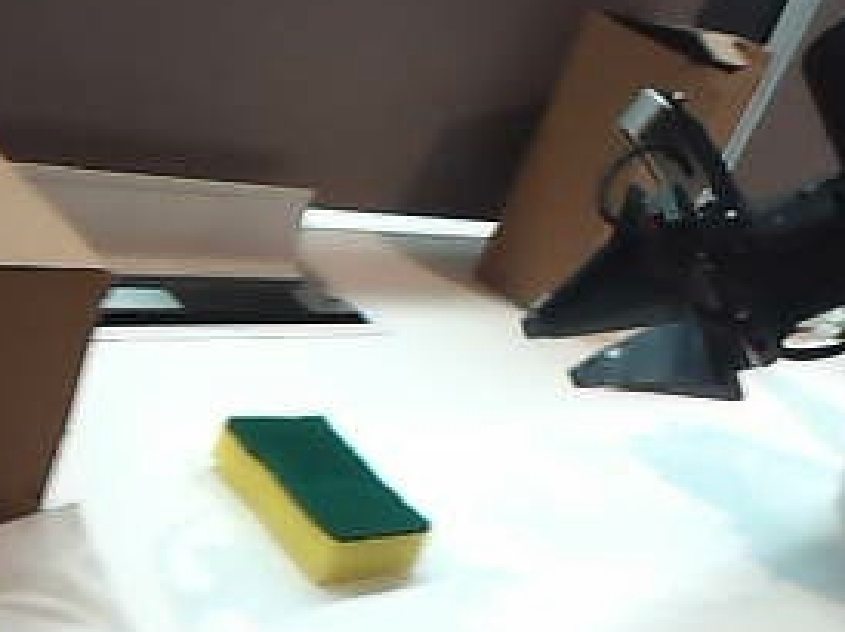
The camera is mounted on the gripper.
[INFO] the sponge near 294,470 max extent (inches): 4.6
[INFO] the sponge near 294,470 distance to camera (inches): 27.8
